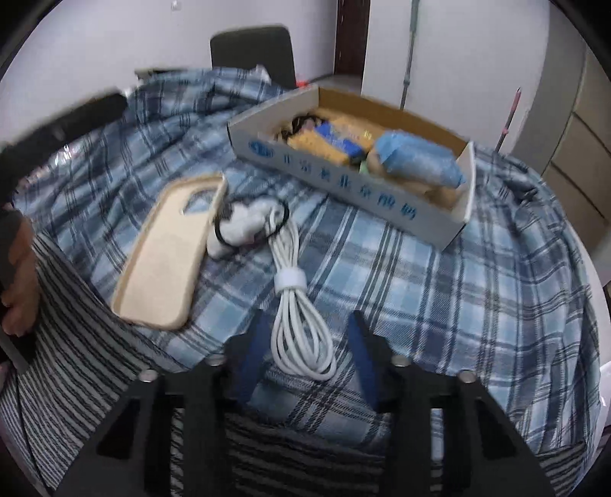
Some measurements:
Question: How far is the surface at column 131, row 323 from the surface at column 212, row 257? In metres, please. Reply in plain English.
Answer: The segment joining the surface at column 131, row 323 and the surface at column 212, row 257 has a length of 0.081 metres.

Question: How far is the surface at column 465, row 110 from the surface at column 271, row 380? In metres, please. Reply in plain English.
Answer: The segment joining the surface at column 465, row 110 and the surface at column 271, row 380 has a length of 1.415 metres.

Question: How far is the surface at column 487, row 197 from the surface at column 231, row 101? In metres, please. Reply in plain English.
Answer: The segment joining the surface at column 487, row 197 and the surface at column 231, row 101 has a length of 0.380 metres.

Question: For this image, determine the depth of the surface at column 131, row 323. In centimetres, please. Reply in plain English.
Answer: In camera coordinates, the surface at column 131, row 323 has a depth of 13.0 centimetres.

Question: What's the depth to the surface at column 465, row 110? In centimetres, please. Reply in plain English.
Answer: The camera sees the surface at column 465, row 110 at a depth of 84.7 centimetres.

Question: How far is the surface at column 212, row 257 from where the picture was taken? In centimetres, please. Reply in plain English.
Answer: Along the camera's viewing axis, the surface at column 212, row 257 is 16.5 centimetres out.

